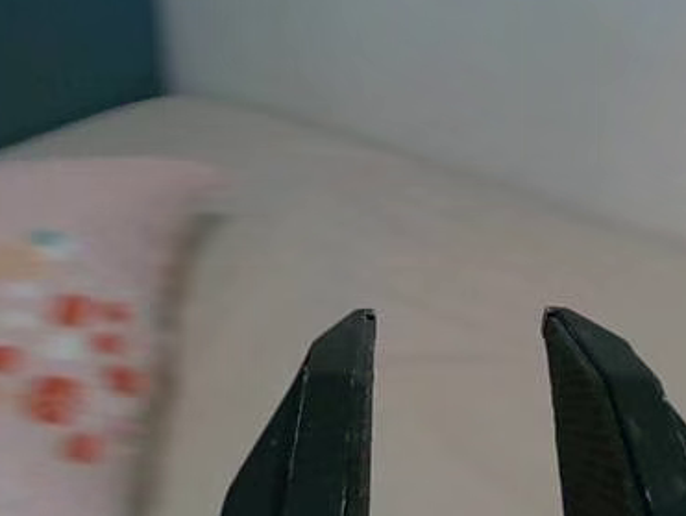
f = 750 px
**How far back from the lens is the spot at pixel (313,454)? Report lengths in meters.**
0.078 m

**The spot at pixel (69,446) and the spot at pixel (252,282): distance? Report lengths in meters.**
0.377 m

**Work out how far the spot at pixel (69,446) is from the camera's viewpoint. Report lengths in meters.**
0.497 m

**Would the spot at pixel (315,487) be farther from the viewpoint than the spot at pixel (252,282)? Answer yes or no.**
no

